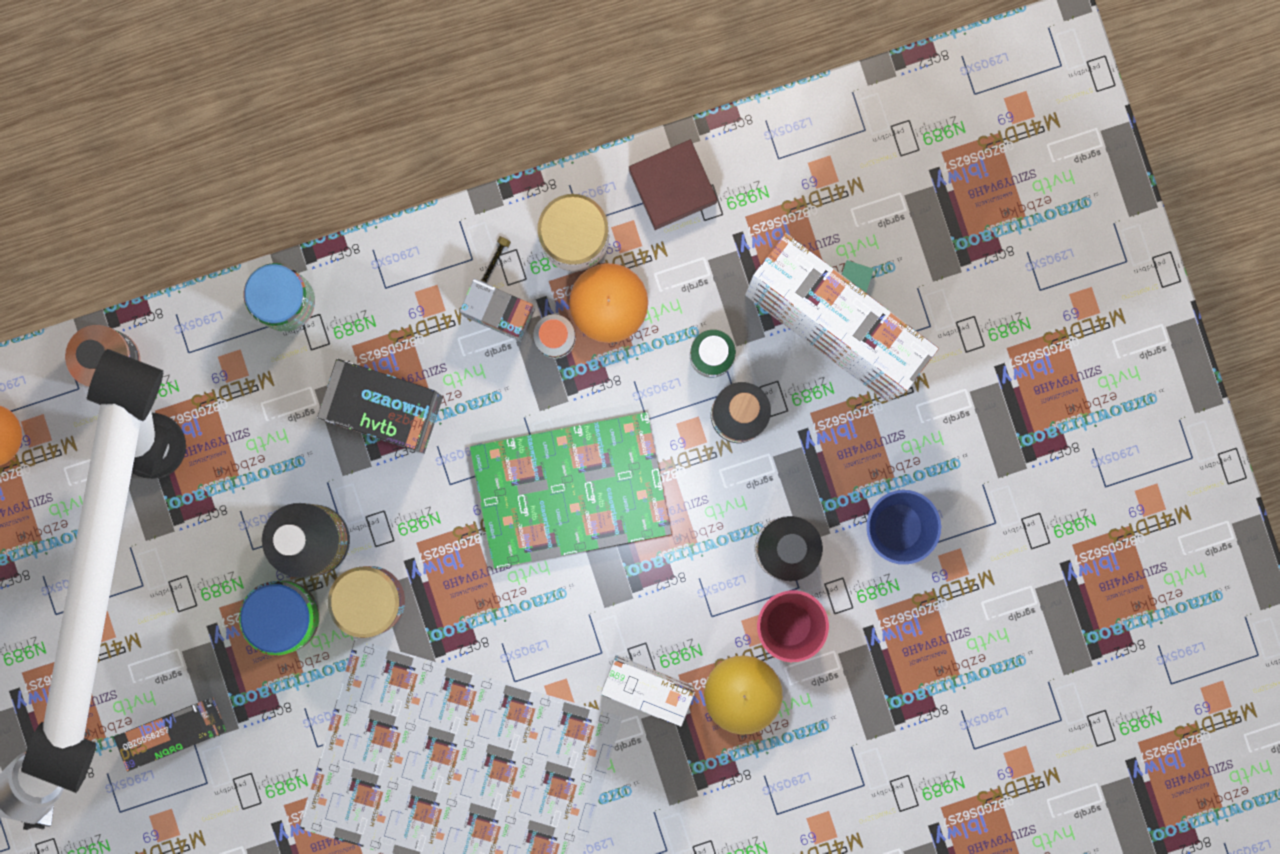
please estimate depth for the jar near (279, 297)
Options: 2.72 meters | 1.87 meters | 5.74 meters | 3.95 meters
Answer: 3.95 meters
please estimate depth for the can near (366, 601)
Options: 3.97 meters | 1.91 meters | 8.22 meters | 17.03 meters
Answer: 3.97 meters
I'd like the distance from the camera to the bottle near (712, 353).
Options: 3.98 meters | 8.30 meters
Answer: 3.98 meters
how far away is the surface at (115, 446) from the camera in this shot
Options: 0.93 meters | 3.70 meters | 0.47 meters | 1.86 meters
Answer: 3.70 meters
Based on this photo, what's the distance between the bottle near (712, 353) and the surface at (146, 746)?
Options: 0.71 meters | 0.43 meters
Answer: 0.71 meters
